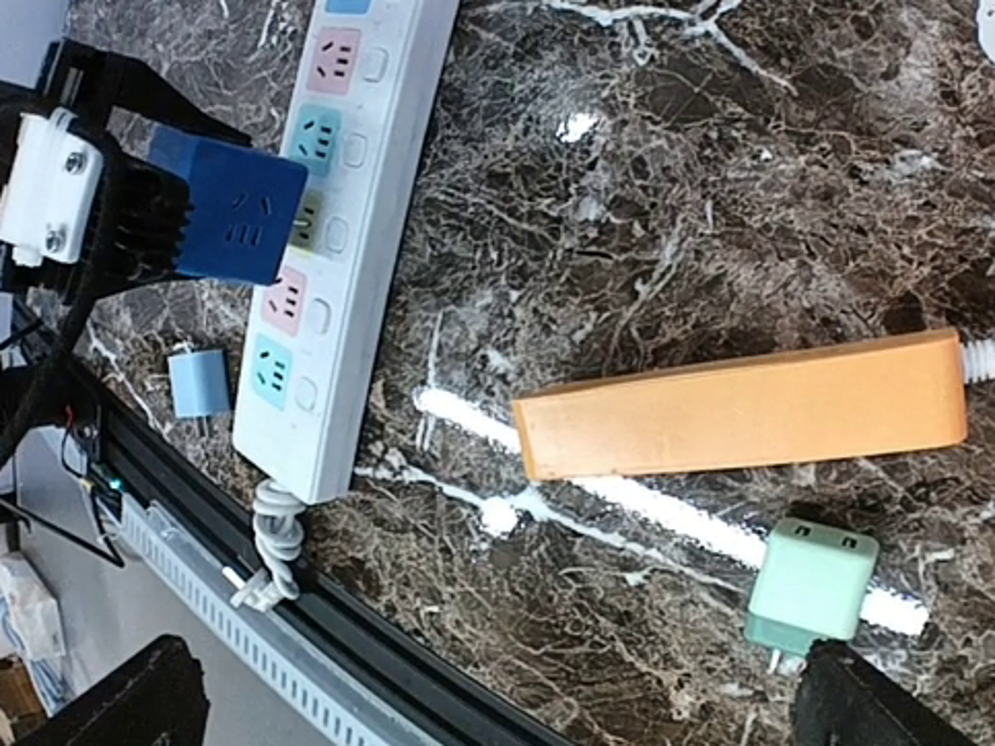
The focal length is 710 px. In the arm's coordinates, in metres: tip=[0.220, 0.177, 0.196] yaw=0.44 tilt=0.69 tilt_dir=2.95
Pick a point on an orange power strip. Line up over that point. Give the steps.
Orange power strip: at (736, 415)
Going straight down, the gripper lands at: (751, 474)
Gap right in the picture ≈ -0.006 m
Gap up in the picture ≈ 0.018 m
Picture right, in the arm's axes = (cos(yaw), sin(yaw)) = (cos(0.44), sin(0.44)) = (0.905, 0.426)
Picture up, in the arm's axes = (-sin(yaw), cos(yaw)) = (-0.426, 0.905)
Move = gap right · picture right + gap up · picture up = -0.006 · (0.905, 0.426) + 0.018 · (-0.426, 0.905) = (-0.013, 0.014) m
New position = tip + move = (0.220, 0.177) + (-0.013, 0.014) = (0.207, 0.191) m
Distance to move = √((-0.013)² + 0.014²) = 0.019 m
Lined up before the move (within 0.02 m)? 0.019 < 0.02, so yes
